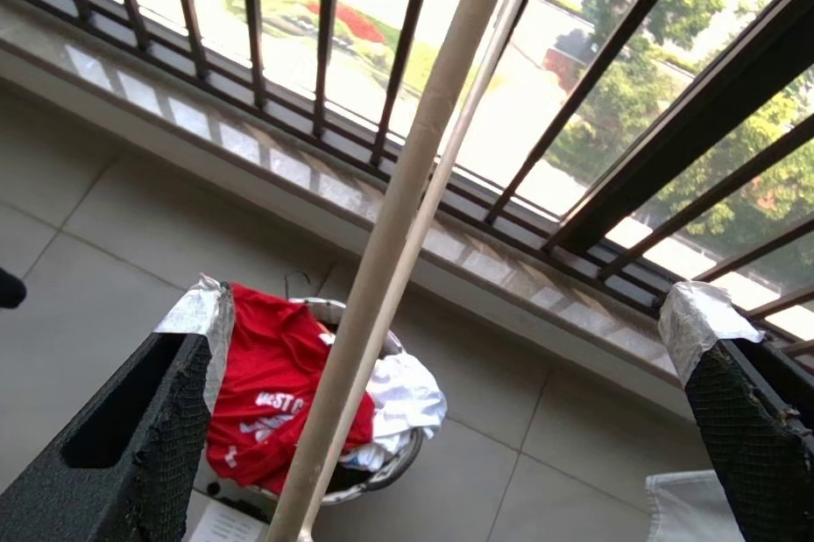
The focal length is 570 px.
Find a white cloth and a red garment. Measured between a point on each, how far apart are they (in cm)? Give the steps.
White cloth: pixel (407, 399), depth ≈ 99.3 cm
Red garment: pixel (279, 351), depth ≈ 100.1 cm
Offset in the image plane ≈ 23.9 cm
Depth offset = 100.1 − 99.3 = 0.8 cm
Straight-line distance = √(offset in the image plane² + depth offset²) = √(23.9² + 0.8²) = 23.9 cm
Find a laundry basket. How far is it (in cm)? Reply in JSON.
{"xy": [326, 309], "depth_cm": 105.2}
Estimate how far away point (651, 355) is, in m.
1.20
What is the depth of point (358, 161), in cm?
115.9
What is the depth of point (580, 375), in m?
1.44
